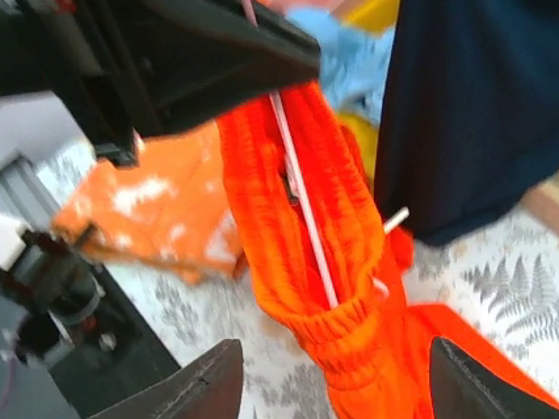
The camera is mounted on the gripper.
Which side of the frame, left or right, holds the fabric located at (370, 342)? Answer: right
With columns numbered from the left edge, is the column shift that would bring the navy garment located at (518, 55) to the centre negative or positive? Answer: negative
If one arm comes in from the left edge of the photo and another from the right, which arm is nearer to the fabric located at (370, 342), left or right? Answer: right
